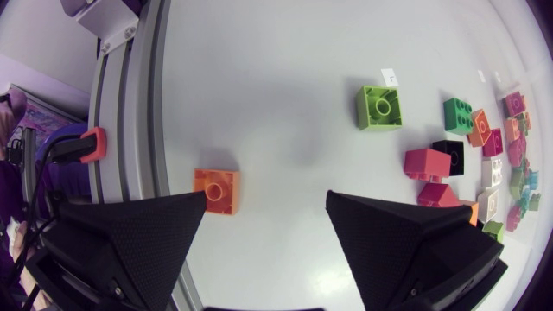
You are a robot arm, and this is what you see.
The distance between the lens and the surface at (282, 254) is 5.7 inches.
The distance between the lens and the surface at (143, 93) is 5.5 inches.
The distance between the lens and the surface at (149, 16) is 5.7 inches.
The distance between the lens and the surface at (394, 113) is 5.2 inches.
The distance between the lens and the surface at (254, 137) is 6.2 inches.
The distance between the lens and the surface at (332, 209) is 3.8 inches.
